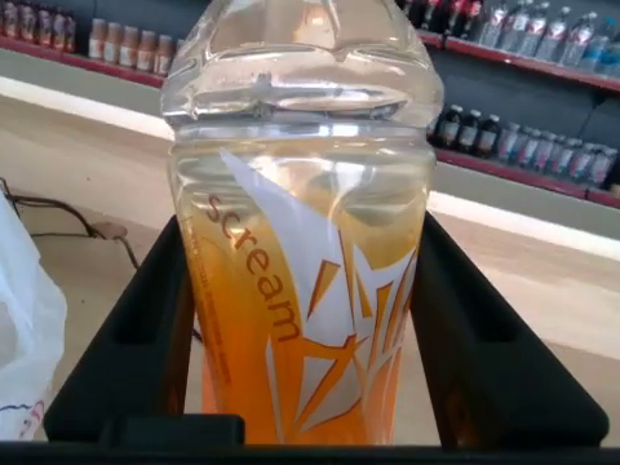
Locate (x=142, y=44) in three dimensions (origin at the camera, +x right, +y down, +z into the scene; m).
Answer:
(-0.700, -0.787, 1.697)

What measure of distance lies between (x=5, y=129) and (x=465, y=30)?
1.661 meters

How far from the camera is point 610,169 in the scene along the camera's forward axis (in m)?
1.797

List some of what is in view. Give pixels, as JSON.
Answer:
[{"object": "bottle", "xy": [304, 247]}]

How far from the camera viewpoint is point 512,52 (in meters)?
1.666

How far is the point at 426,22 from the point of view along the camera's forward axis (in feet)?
5.366

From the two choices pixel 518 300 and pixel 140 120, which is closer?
pixel 140 120

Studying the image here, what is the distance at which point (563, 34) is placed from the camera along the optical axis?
1.611 m

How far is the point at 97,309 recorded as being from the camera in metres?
0.381

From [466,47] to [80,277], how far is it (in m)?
1.674

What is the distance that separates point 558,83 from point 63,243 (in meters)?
2.003

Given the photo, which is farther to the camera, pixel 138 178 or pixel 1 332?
pixel 138 178

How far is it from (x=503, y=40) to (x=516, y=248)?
1.498 m

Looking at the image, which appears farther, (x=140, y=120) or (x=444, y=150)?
(x=444, y=150)

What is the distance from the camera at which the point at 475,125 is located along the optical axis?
69.77 inches

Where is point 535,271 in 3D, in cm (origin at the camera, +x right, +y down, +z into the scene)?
(23.7, 4.2, 46.9)

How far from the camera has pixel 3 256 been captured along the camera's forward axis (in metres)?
0.223

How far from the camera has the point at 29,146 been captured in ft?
1.534
